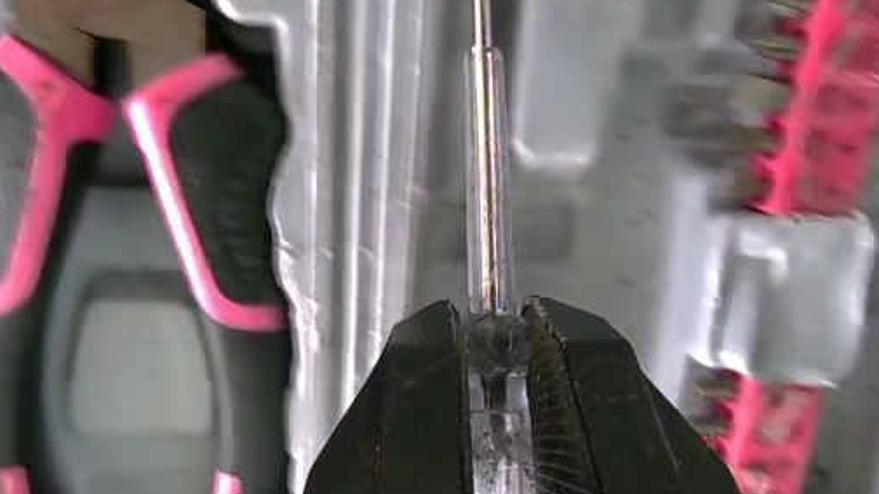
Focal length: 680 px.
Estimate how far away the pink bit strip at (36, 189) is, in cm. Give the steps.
Real size ≈ 3.8 cm
Edges: (23, 301), (52, 64)
Apparent size = √((52 − 23)² + (301 − 64)²) = 239 px
Depth = focal length × real size / apparent size = 680 × 3.8 / 239 = 10.8 cm
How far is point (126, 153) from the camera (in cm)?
11.1
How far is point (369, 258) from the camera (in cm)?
10.9
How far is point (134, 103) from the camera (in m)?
0.099
